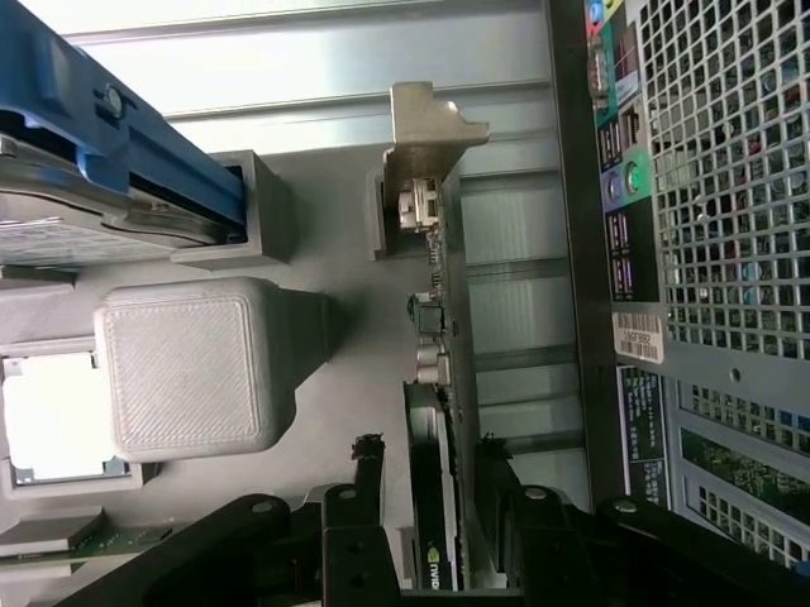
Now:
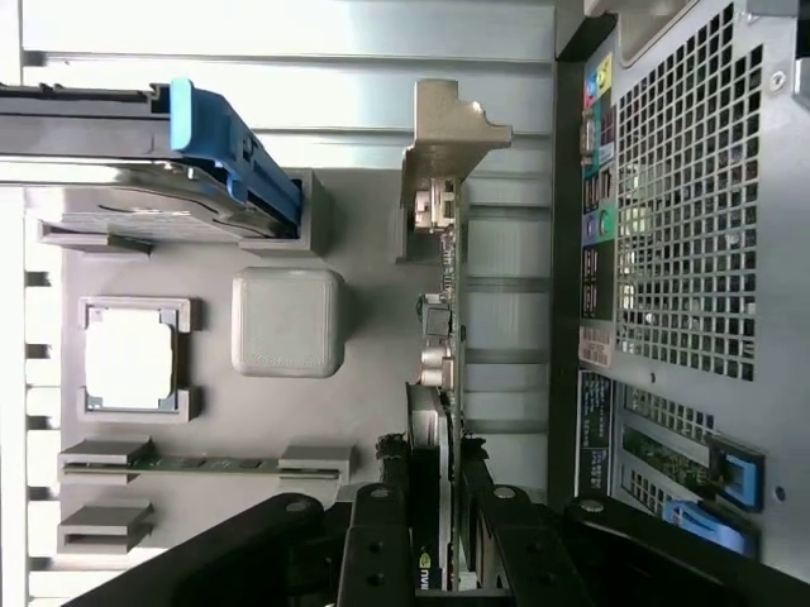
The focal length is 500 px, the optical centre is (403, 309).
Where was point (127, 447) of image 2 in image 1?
[74, 523]
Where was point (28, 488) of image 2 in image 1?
out of view
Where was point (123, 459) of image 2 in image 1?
[64, 545]
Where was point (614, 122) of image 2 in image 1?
[634, 44]
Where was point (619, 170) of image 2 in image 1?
[648, 105]
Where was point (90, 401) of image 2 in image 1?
[18, 474]
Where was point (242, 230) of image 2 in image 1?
[169, 239]
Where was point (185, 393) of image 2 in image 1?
hidden
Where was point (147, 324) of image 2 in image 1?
[76, 371]
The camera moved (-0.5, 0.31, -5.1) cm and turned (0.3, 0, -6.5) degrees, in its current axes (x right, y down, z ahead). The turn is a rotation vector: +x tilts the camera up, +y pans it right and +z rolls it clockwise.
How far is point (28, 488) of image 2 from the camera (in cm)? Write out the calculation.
Match in image 1: out of view, so can't triangulate
Depth ~ 27.8 cm
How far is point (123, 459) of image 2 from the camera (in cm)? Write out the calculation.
Match in image 1: (64, 545)
Lens distortion: small
With the camera's turn undone = (64, 545) rotated by (-0.3, 0, 6.5) degrees = (38, 508)
Shift in x = 38 - 123 = -85 px
Pixels from centre = 38 - 403 = -365 px
Depth = (focal length * move right - pixels from centre * move ahead) / shift = (500 * (-0.5) - (-365) * (-5.1)) / (-85) = (-250 - 1861.5) / (-85) = -2111.5 / (-85) = 24.8 cm
